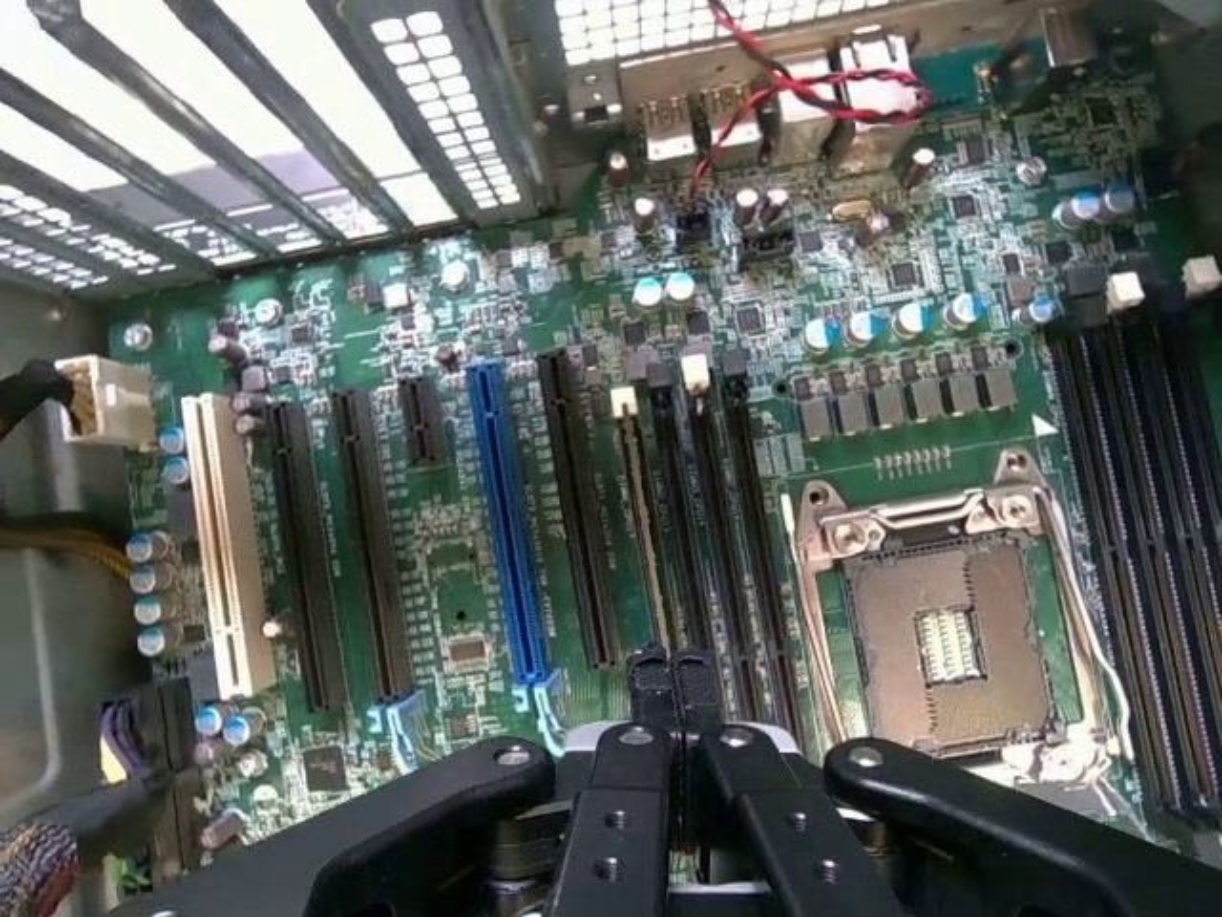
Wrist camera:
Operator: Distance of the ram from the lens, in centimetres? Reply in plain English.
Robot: Approximately 21 centimetres.
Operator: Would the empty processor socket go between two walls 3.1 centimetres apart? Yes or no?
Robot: No.
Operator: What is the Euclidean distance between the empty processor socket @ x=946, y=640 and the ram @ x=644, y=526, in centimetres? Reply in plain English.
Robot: Straight line: 9 centimetres.
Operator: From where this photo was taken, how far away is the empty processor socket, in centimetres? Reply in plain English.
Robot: Estimated at 21 centimetres.
